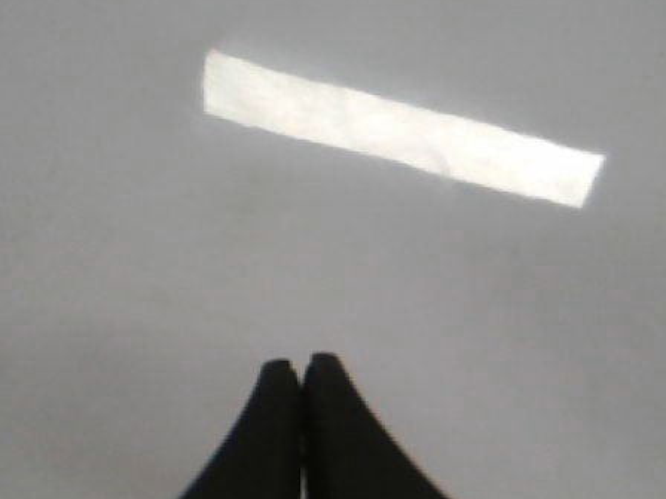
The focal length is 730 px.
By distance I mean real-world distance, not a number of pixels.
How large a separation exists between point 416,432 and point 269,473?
0.395ft

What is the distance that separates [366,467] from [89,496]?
0.416ft

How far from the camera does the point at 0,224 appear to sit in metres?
0.200

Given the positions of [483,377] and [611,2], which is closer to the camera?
[483,377]

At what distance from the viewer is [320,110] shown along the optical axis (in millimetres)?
219

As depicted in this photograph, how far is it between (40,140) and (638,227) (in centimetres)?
17.6

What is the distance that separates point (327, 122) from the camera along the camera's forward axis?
0.218m

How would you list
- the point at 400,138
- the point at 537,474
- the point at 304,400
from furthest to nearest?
the point at 400,138
the point at 537,474
the point at 304,400

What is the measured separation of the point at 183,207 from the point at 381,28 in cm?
8.4

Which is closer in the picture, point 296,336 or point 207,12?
point 296,336

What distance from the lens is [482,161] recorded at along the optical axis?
0.218 m

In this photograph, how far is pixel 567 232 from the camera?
214 millimetres

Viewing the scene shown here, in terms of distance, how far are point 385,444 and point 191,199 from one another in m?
0.134

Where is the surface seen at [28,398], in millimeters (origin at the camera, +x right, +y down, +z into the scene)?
(-79, 39, 189)

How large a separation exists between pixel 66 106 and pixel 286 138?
0.066 metres

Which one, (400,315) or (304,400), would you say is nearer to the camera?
(304,400)

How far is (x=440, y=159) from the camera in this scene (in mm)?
217

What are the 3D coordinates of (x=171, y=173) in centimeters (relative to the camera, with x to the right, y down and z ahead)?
(-4.7, -2.2, 20.9)

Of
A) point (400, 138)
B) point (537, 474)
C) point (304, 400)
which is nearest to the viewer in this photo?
point (304, 400)

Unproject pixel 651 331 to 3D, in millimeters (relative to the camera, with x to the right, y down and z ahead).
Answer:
(88, 23, 209)

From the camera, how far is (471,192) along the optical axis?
215mm

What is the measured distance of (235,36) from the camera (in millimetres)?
224

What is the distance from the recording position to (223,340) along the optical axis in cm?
19.7
